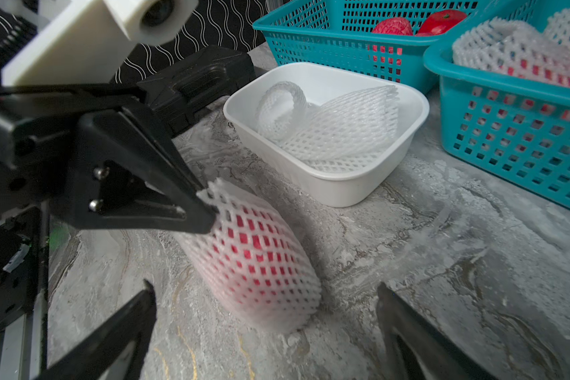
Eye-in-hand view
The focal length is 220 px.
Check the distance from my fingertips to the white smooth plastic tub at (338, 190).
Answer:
5.6 in.
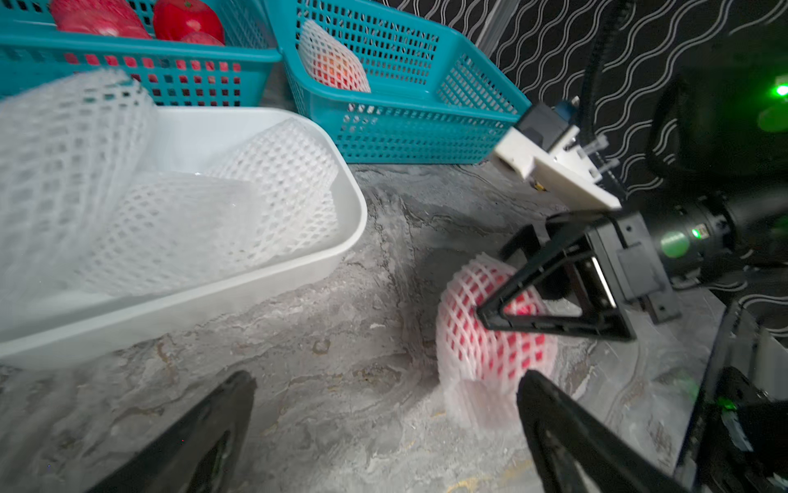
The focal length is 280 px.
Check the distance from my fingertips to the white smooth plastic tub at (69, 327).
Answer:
5.9 in.
